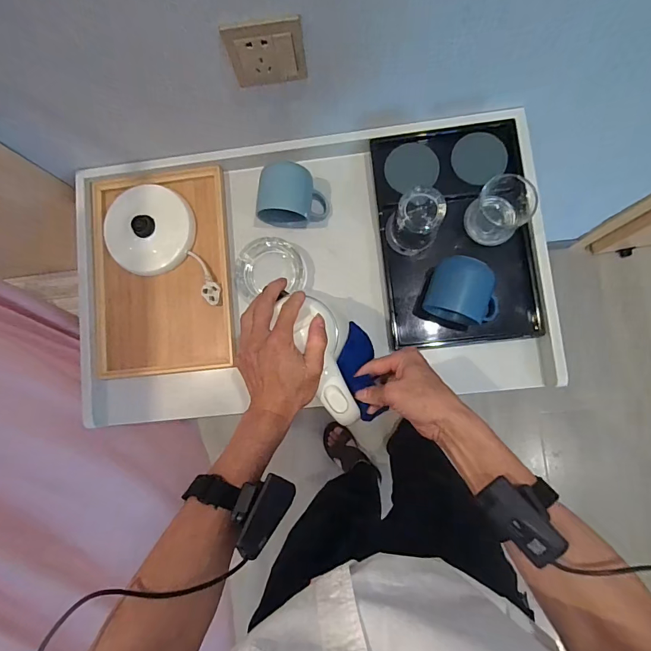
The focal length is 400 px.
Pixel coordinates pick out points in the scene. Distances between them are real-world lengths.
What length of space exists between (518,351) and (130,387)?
65.5 cm

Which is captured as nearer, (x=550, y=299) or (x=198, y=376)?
(x=550, y=299)

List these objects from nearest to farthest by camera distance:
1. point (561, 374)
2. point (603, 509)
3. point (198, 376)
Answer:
point (561, 374) < point (198, 376) < point (603, 509)

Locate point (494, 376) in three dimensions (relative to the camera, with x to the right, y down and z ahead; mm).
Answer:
(262, 79, 623)

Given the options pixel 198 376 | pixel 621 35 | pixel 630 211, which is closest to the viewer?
pixel 198 376

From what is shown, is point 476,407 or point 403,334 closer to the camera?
point 403,334

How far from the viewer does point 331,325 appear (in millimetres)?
473

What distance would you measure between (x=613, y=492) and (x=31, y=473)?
175.7 cm

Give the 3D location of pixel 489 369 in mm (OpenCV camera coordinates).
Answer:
(255, 68, 625)

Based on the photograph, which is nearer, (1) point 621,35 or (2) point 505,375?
(2) point 505,375

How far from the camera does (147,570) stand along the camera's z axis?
344 millimetres

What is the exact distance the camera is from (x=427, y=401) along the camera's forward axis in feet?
1.347

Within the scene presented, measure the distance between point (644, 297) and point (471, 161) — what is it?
1.264m

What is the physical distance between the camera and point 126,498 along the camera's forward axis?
91.3 centimetres

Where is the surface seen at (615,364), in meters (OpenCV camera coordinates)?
(1.081, 0.147, 1.499)

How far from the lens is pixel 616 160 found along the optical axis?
1.113 metres

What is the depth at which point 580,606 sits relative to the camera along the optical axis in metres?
0.327

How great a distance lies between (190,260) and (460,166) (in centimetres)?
46.6

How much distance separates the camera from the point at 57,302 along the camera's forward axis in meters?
1.166

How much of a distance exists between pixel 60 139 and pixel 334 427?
116.5 cm

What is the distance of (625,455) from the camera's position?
4.815 feet

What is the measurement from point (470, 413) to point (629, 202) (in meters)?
1.128

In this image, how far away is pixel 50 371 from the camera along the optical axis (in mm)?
764
